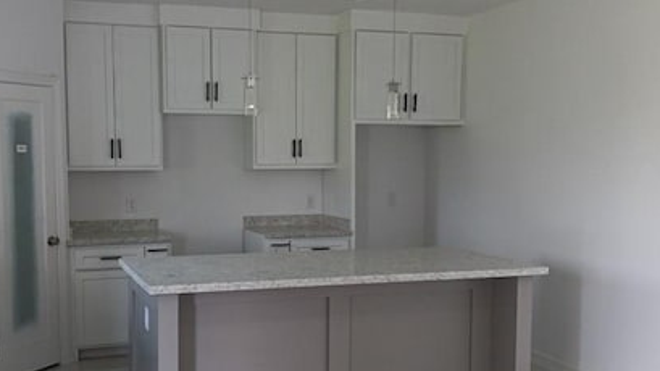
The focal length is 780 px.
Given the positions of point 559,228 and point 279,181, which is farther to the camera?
point 279,181

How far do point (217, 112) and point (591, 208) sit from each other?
276cm

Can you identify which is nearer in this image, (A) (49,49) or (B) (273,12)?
(A) (49,49)

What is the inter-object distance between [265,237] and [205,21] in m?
1.69

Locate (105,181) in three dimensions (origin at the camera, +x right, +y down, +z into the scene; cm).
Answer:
(-175, -3, 597)

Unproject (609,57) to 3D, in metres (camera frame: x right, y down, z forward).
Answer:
(1.69, -0.77, 4.89)

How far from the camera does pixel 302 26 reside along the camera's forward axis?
6209mm

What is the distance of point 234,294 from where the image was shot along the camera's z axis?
3883mm

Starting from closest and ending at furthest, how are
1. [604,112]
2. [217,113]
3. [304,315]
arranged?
[304,315] → [604,112] → [217,113]

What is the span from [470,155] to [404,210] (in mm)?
876

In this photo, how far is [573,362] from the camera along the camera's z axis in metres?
5.17

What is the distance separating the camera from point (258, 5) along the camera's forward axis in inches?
230

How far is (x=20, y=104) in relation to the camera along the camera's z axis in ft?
16.2

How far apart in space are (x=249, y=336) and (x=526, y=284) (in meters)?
1.53

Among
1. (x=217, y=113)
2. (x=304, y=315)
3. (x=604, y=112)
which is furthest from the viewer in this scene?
(x=217, y=113)

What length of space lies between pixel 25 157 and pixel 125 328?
143 centimetres

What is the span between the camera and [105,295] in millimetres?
5466

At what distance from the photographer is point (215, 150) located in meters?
6.34

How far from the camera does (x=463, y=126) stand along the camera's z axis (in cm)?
644

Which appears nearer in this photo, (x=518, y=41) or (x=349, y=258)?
(x=349, y=258)

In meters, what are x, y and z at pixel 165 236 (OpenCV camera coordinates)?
(-1.26, 0.39, 5.89)

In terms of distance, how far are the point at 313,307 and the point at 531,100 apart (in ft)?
8.06

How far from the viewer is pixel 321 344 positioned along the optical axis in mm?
4112
